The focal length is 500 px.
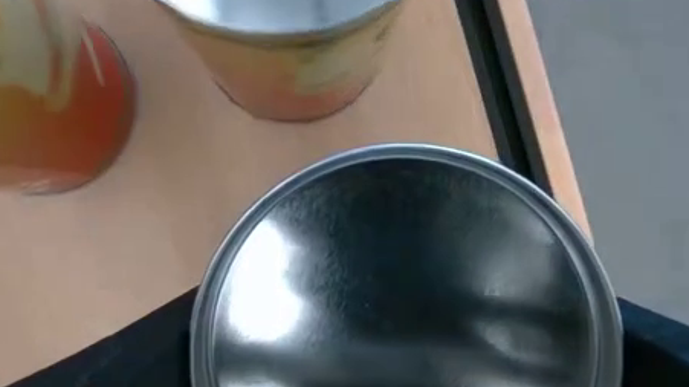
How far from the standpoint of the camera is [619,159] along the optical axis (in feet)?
3.637

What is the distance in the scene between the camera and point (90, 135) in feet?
0.543

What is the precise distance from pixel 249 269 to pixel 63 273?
176mm

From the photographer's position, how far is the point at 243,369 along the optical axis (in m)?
0.078

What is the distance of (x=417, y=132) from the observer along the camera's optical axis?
193mm

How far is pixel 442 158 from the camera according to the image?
8.5 centimetres

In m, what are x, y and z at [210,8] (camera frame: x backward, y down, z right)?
(-0.089, -0.032, -0.024)

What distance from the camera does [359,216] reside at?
0.273ft

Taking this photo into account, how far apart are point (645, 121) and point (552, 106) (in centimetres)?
107.1

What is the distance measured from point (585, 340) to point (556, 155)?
15.9cm

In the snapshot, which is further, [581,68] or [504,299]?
[581,68]

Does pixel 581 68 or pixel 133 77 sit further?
pixel 581 68

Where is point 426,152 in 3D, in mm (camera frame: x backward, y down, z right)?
(-85, -7, 14)

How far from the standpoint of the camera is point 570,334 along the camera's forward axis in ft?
0.256

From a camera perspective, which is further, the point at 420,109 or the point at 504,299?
the point at 420,109

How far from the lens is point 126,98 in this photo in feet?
0.602

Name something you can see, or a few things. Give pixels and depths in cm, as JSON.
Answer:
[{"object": "upright can", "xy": [407, 312], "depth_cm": 8.1}]

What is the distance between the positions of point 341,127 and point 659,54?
1.199m
